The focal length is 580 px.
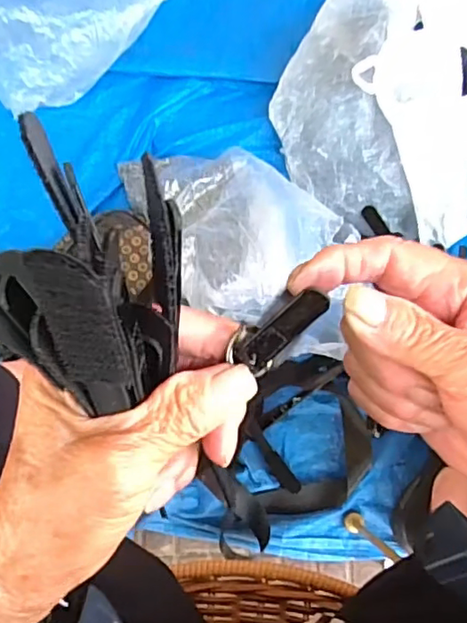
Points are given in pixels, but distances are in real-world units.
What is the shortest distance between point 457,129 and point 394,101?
0.259ft

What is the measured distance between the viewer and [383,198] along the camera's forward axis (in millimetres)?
672

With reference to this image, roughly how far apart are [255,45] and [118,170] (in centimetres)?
23.6

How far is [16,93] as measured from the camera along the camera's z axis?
672mm

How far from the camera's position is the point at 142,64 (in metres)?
0.741

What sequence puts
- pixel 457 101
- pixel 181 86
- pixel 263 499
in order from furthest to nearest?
pixel 181 86
pixel 263 499
pixel 457 101

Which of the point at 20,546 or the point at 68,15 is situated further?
the point at 68,15

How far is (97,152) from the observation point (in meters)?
0.735

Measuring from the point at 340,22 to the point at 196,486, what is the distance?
0.559 meters

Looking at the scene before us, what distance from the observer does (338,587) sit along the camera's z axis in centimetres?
40.6

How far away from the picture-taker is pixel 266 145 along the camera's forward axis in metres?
0.732

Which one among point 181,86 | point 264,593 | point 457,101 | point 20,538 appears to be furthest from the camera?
point 181,86

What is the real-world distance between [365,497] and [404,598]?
33.1 centimetres

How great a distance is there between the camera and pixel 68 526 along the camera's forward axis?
184mm

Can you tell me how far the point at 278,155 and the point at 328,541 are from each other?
474 mm

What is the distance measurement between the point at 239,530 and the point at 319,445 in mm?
138

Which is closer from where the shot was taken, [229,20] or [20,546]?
[20,546]

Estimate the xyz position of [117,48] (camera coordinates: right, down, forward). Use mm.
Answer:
(-136, -311, 703)

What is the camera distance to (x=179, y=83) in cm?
73.5

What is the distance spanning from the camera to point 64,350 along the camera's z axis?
16.0 cm

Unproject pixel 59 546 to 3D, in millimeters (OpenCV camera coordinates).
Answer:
(-56, 76, 186)

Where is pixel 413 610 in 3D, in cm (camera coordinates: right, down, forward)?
(11.2, 18.7, 34.7)

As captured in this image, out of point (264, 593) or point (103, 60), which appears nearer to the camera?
point (264, 593)
